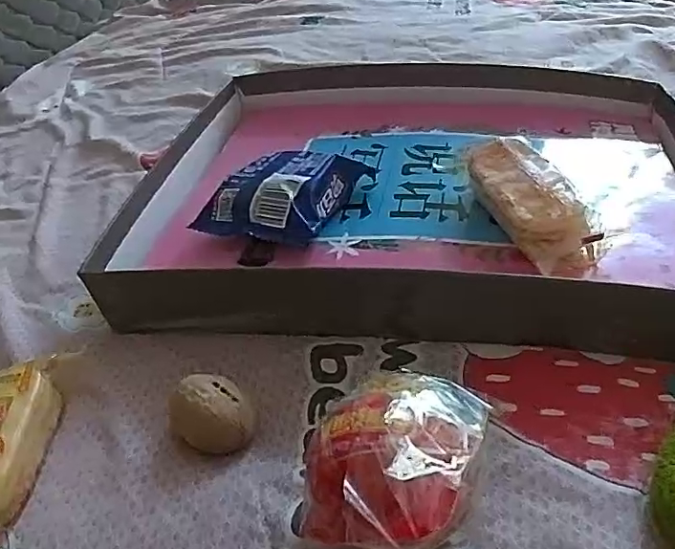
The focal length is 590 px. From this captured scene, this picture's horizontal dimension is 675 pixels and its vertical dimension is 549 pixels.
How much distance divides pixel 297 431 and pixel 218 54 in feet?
1.497

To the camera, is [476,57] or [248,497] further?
[476,57]

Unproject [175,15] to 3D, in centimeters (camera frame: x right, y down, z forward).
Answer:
(-22.6, -38.7, 77.2)

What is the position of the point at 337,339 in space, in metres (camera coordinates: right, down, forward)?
(0.000, 0.028, 0.256)

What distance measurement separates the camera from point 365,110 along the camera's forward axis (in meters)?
0.411

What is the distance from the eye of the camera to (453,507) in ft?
0.436

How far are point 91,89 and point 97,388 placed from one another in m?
0.452

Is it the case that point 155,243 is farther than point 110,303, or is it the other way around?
point 155,243

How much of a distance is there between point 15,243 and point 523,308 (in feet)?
1.082

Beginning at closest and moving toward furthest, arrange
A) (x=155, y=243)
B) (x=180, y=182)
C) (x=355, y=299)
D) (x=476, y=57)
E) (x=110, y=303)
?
(x=355, y=299), (x=110, y=303), (x=155, y=243), (x=180, y=182), (x=476, y=57)

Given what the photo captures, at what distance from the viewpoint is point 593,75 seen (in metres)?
0.369

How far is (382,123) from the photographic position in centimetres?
39.3

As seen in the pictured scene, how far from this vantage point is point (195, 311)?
262 mm

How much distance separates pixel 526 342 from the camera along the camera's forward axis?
0.232 m

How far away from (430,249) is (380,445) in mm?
151

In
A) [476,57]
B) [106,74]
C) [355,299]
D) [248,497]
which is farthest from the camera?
[106,74]

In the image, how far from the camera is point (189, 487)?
20.0cm

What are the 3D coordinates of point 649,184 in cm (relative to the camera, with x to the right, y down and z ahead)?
(17.8, -6.2, 30.7)

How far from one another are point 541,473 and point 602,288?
7.5 centimetres

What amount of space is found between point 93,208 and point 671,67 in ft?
1.532

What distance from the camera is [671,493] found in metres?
0.148

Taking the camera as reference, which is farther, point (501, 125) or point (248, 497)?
point (501, 125)

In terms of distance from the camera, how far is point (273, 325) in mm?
258
